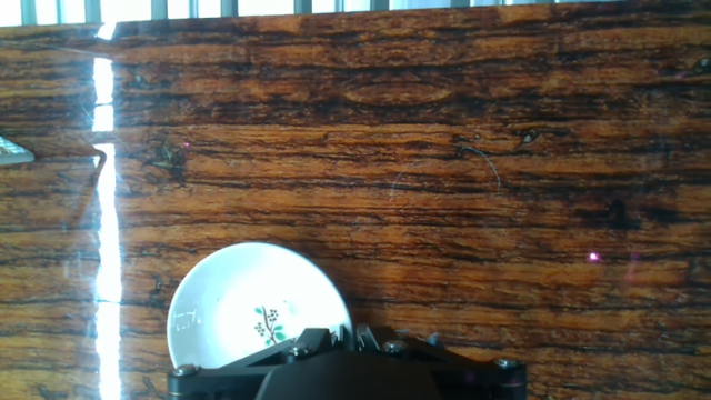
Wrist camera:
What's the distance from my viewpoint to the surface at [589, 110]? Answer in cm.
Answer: About 24.5 cm.
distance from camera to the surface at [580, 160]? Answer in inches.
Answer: Looks like 9.8 in.
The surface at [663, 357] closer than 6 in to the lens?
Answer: Nope
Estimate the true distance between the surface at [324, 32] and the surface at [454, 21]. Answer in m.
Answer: Best guess: 0.066 m.
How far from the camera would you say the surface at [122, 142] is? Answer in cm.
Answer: About 28.7 cm from the camera.
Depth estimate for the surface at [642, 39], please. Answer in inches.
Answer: About 9.4 in.
